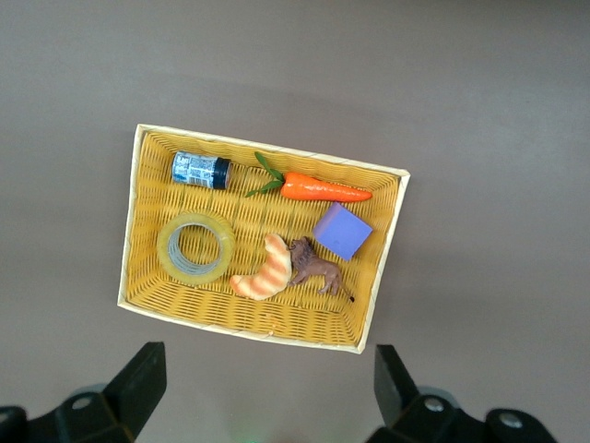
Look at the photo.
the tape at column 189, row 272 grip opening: 4.5 inches.
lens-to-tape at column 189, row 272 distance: 21.5 inches.
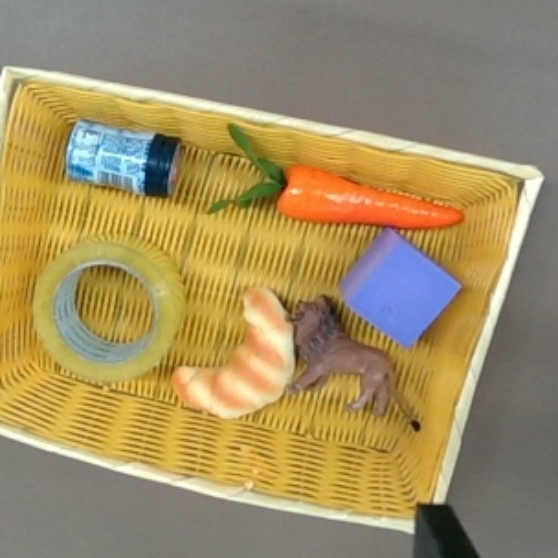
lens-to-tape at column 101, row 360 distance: 21.8 inches.
